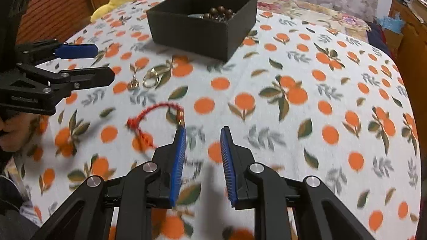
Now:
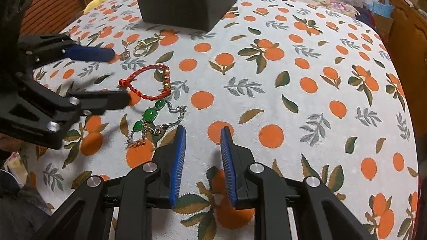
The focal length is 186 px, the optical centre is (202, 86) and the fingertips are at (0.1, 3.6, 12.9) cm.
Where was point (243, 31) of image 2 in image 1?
[264, 64]
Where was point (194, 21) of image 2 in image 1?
[211, 49]
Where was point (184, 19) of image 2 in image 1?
[199, 45]
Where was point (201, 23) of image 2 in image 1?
[219, 52]
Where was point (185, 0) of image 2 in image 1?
[202, 26]
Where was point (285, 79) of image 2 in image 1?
[307, 128]
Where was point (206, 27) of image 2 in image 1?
[224, 57]
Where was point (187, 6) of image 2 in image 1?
[204, 32]
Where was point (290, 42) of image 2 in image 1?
[313, 81]
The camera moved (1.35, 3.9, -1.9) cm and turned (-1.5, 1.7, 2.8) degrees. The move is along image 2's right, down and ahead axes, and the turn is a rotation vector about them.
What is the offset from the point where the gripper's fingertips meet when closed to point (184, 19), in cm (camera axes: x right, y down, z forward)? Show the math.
In image 1: (199, 45)
Lens distortion: too large to triangulate
Estimated depth ≈ 25.8 cm
Right of the camera ≈ -2.7 cm
Down from the camera ≈ -9.8 cm
From the fingertips = (right, down, depth) − fingertips = (-2.7, -9.8, 25.8) − (0.1, 3.6, 12.9) = (-2.8, -13.4, 12.9) cm
Would closing now pinch that exact spot? no
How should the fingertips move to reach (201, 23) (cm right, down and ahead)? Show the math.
In image 1: (219, 52)
Lens distortion: too large to triangulate
Estimated depth ≈ 24.9 cm
Right of the camera ≈ -0.1 cm
Down from the camera ≈ -8.8 cm
From the fingertips = (right, down, depth) − fingertips = (-0.1, -8.8, 24.9) − (0.1, 3.6, 12.9) = (-0.2, -12.4, 12.0) cm
Would closing now pinch that exact spot? no
